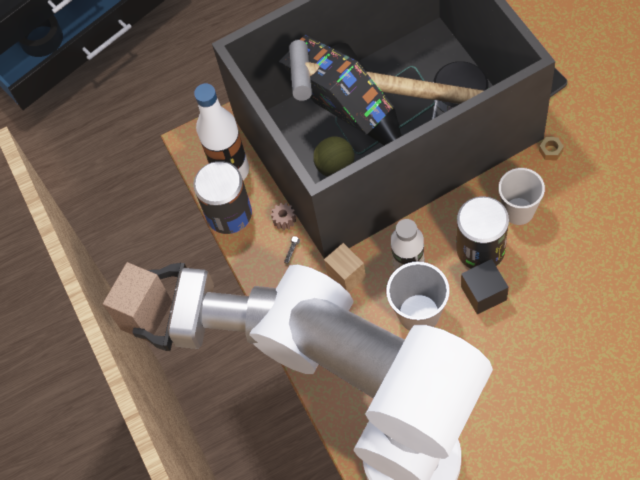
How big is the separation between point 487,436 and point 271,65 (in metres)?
0.656

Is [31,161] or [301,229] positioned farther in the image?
[31,161]

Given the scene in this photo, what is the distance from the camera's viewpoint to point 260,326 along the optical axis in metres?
1.613

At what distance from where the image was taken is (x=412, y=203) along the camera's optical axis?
182.7cm

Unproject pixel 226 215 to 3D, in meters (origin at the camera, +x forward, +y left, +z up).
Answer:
(1.807, 0.142, 0.037)

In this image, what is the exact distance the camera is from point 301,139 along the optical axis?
6.319 ft

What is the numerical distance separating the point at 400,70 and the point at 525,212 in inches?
13.80

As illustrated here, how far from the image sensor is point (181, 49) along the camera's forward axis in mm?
3105

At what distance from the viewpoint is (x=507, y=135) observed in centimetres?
180.7

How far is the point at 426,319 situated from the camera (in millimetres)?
1691

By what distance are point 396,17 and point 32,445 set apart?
1.355 m

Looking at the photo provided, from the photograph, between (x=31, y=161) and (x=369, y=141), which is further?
(x=31, y=161)

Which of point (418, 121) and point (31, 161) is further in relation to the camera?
point (31, 161)

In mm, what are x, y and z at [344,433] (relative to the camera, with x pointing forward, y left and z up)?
(1715, -35, -279)

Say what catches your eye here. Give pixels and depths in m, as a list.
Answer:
- cube (484, 286): 1.737 m
- cup (521, 194): 1.835 m

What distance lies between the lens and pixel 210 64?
307.6 cm

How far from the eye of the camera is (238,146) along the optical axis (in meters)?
1.828

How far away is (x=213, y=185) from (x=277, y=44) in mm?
240
